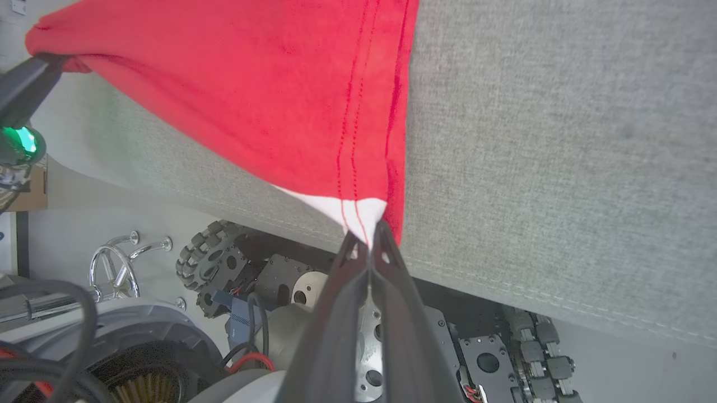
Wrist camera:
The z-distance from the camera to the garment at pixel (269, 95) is 0.158m.
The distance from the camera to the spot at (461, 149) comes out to 0.127m.
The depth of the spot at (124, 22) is 0.178m.
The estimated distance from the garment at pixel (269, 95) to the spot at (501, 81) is 0.119m.
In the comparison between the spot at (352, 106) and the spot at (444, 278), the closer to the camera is the spot at (352, 106).
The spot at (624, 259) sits 0.116m from the camera.
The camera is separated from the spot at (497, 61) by 0.113m.
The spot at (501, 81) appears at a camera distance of 0.114m.
